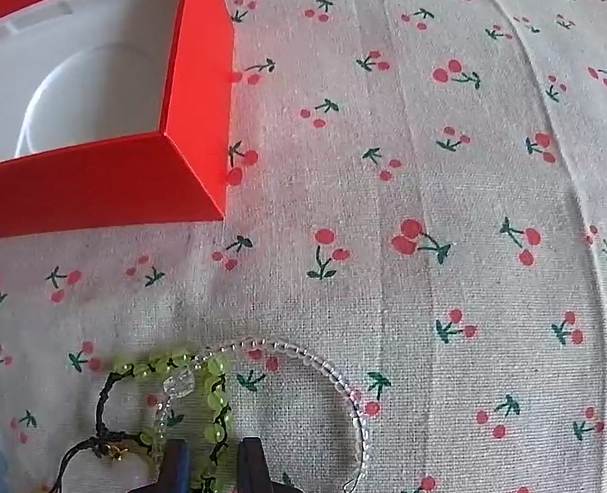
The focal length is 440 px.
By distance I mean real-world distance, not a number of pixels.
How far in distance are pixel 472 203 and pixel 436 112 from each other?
0.038m

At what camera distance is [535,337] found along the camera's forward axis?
0.389 ft

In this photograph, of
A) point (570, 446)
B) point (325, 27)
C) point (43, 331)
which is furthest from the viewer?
point (325, 27)

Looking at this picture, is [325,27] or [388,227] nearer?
[388,227]

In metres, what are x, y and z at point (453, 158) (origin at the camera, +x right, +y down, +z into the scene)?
(0.052, -0.032, 0.143)

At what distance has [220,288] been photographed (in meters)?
0.131

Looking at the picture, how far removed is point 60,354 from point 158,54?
4.13 inches

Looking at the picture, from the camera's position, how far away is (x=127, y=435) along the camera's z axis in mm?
117

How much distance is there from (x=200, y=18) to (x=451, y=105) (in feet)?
0.300

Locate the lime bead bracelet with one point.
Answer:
(215, 403)

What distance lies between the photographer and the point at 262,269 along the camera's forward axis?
0.438 ft

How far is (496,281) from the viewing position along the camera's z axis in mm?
126

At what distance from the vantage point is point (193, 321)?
0.420 feet

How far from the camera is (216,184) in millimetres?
135

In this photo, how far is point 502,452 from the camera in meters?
0.108

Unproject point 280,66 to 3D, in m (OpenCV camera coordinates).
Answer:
(-0.006, -0.072, 0.163)

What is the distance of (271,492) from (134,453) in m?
0.055

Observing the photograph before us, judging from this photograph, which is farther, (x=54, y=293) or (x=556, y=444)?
(x=54, y=293)
